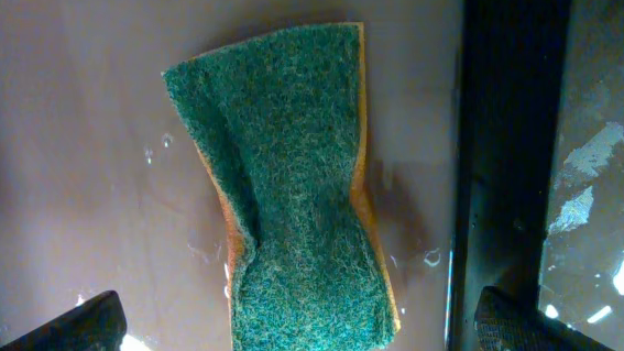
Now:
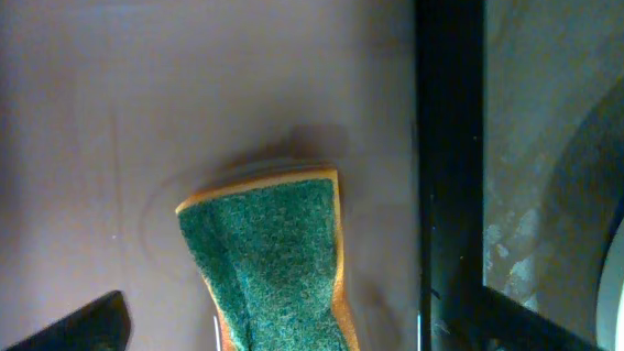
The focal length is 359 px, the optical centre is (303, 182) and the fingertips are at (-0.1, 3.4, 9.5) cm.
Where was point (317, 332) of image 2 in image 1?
[335, 221]
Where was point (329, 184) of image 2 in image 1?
[355, 30]
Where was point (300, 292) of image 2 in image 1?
[316, 169]
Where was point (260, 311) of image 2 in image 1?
[268, 195]
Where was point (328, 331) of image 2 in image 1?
[347, 221]
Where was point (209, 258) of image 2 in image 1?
[206, 128]
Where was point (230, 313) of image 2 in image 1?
[235, 196]
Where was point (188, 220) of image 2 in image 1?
[177, 79]
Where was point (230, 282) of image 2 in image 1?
[233, 161]
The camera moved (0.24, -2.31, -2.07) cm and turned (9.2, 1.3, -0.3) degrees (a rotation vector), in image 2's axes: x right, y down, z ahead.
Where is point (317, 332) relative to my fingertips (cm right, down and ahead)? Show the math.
Match in image 1: (335, 221)
Lens distortion: small
Corrected for the turn = (335, 221) rotated by (-9.2, -1.3, 0.3) degrees = (327, 281)
Parallax in y = 281 - 332 = -51 px
Pixels from centre = 281 - 182 = 99 px
Depth = (focal length · move down - pixels from centre · move ahead) / parallax = (359 · (-2.31) - 99 · (-2.07)) / (-51) = (-829.29 - (-204.93)) / (-51) = -624.36 / (-51) = 12.2 cm
Right of the camera = (x - centre x) · depth / focal length = (317 - 303) · 12.2 / 359 = 0.5 cm
Down from the camera = (y - centre y) · depth / focal length = (332 - 182) · 12.2 / 359 = 5.1 cm
From the fingertips = (right, down, depth) - fingertips = (0.5, 5.1, 12.2) - (-0.1, 3.4, 9.5) = (0.6, 1.7, 2.7) cm
If I closed now, would that point be between the fingertips? no
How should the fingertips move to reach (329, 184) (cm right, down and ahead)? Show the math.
Match in image 1: (355, 30)
Lens distortion: small
Corrected for the turn = (355, 30) rotated by (-9.2, -1.3, 0.3) degrees = (345, 95)
Parallax in y = 95 - 184 = -89 px
Pixels from centre = 95 - 182 = -87 px
Depth = (focal length · move down - pixels from centre · move ahead) / parallax = (359 · (-2.31) - (-87) · (-2.07)) / (-89) = (-829.29 - 180.09) / (-89) = -1009.38 / (-89) = 11.3 cm
Right of the camera = (x - centre x) · depth / focal length = (329 - 303) · 11.3 / 359 = 0.8 cm
Down from the camera = (y - centre y) · depth / focal length = (184 - 182) · 11.3 / 359 = 0.1 cm
From the fingertips = (right, down, depth) - fingertips = (0.8, 0.1, 11.3) - (-0.1, 3.4, 9.5) = (0.9, -3.3, 1.8) cm
If I closed now, would that point be between the fingertips? no
